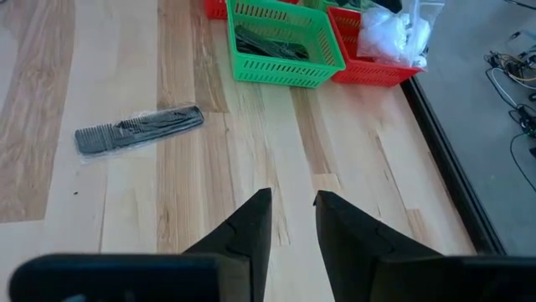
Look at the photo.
Q: which way to nudge the arm for the white plastic-wrapped packet at (395, 33), left or right
A: right
Q: what sideways move puts the gripper in line with the comb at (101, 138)? [millimetres] Leave out the unit. Use signs: + is left.
A: 177
Q: Figure out the distance from the fingertips to the green bin at (289, 23). [millimetres] Leave out the unit.
A: 362
Q: I need the approach-axis distance from the fingertips to the comb. [millimetres] Leave out the unit.
A: 161
Q: The white plastic-wrapped packet at (395, 33) — how far ahead of the fingertips along the approach axis? [millimetres] Leave out the unit.
A: 347
Q: Find the gripper-frame vertical offset from the pointing axis to the white plastic-wrapped packet at (395, 33). [millimetres] Leave out the unit. Count up as positive.
A: 79
